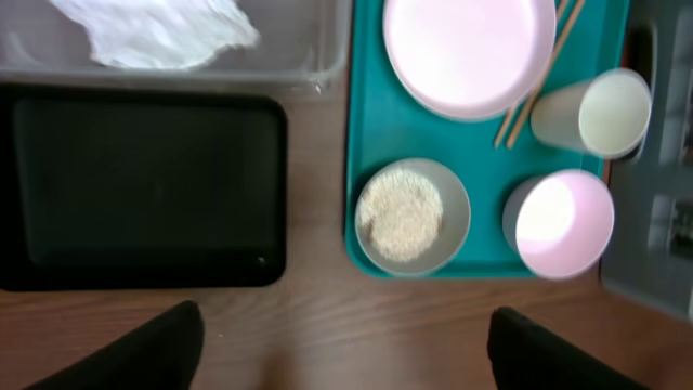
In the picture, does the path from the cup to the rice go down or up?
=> Down.
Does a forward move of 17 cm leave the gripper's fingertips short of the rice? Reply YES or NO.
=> YES.
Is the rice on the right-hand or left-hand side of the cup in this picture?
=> Left.
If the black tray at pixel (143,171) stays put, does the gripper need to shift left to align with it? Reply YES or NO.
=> YES.
